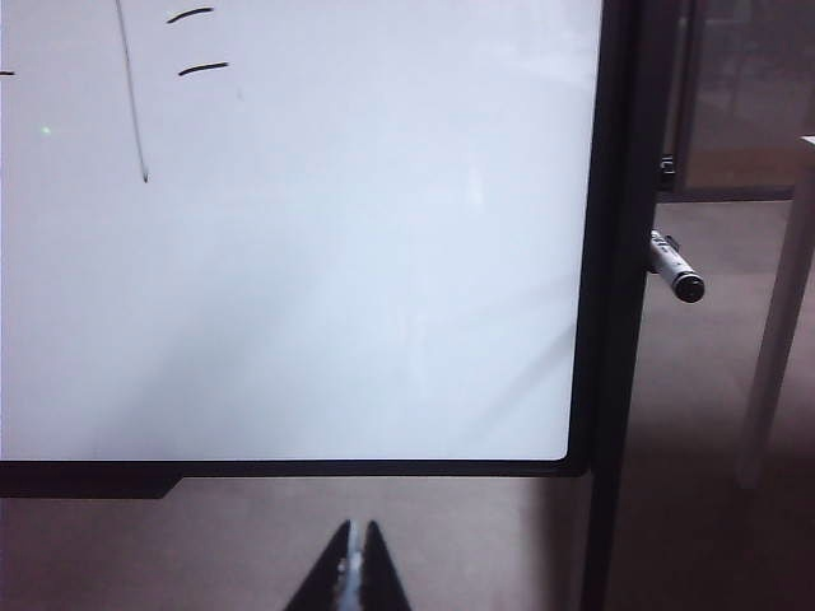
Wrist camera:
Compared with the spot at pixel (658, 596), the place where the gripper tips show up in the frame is higher.
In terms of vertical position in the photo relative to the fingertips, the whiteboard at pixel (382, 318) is further up.
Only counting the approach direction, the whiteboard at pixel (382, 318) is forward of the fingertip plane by 28 centimetres.
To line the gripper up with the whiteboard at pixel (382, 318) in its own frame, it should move 2 centimetres left and 14 centimetres down.
